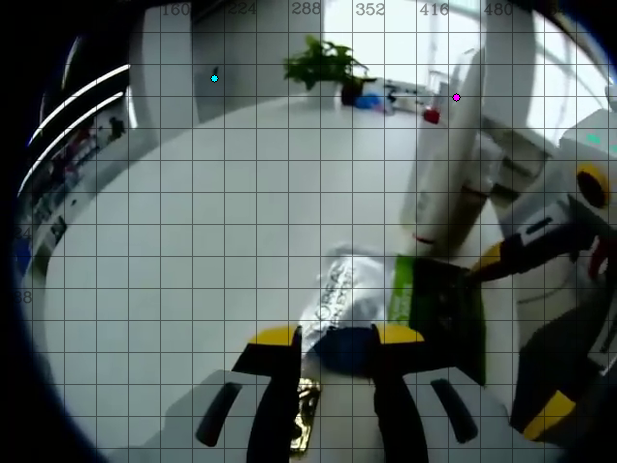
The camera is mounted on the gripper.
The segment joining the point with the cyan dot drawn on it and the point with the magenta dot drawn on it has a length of 3.24 meters.
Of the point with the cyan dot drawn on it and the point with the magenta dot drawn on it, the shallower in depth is the point with the magenta dot drawn on it.
